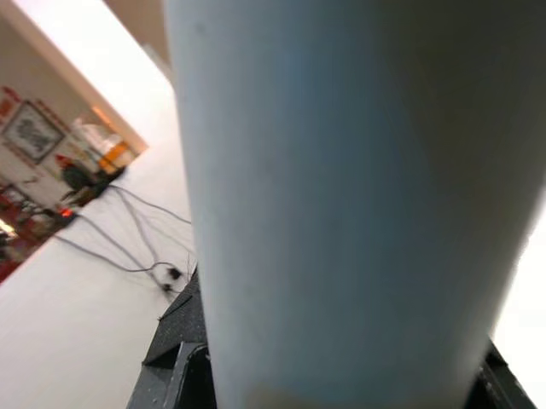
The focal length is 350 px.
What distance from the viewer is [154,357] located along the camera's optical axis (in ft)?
0.216

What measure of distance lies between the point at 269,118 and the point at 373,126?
0.013m

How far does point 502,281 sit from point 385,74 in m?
0.041

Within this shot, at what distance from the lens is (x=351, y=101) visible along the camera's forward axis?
4.4 cm

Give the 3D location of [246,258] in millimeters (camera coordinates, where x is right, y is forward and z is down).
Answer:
(-4, 55, 9)

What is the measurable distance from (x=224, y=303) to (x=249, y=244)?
0.046ft

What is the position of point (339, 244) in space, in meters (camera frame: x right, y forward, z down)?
(0.009, 0.049, 0.006)

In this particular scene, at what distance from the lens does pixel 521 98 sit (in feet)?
0.150

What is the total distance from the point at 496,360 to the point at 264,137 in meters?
0.060

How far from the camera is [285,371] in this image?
61 mm

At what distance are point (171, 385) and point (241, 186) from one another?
0.038 m

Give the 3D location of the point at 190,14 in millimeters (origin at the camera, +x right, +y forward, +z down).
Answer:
(-11, 47, -26)

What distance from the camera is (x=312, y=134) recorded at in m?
0.045

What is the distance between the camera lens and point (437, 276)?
0.051m

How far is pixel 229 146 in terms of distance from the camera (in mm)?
50

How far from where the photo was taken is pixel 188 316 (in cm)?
7.1

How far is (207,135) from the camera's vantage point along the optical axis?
0.051 metres
